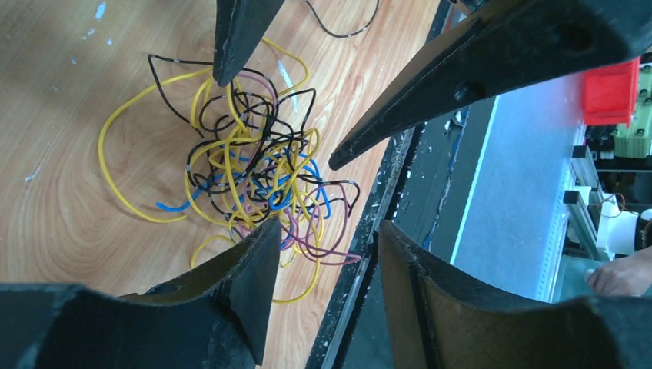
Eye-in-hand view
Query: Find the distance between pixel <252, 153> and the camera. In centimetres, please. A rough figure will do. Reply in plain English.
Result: Along the camera's viewing axis, pixel <252, 153> is 19 centimetres out.
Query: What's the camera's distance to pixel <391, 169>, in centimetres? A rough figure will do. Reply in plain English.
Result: Looking through the camera, pixel <391, 169> is about 31 centimetres away.
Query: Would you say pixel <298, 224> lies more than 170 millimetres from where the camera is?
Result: Yes.
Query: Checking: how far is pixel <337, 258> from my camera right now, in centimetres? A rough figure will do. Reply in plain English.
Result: The z-distance from the camera to pixel <337, 258> is 26 centimetres.
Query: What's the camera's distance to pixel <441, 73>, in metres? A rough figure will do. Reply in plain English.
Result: Pixel <441, 73> has a depth from the camera of 0.10 metres.
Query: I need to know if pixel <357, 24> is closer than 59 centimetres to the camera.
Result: Yes.
